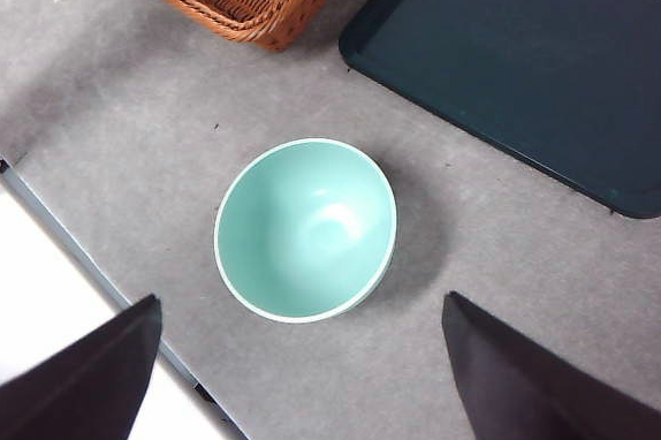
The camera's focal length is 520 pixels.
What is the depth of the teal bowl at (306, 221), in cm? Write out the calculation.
Actual size ≈ 12.2 cm
Opposite edges: (305, 139), (305, 321)
Size in the image = 321 − 139 = 182 px
Distance = focal length × actual size / size in the image = 520 × 12.2 / 182 = 34.9 cm
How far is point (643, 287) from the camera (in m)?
0.298
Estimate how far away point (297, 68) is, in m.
0.443
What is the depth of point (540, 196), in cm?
33.6
